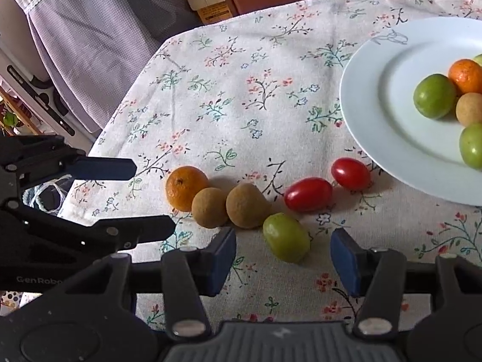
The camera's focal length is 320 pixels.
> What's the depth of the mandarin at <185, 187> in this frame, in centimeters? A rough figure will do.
It's about 22 centimeters away.
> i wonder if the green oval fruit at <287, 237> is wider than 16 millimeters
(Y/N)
Y
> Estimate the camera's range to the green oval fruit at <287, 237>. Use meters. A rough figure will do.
Depth: 0.17 meters.
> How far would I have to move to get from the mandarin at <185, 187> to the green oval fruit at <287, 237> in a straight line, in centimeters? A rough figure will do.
Just about 9 centimeters.
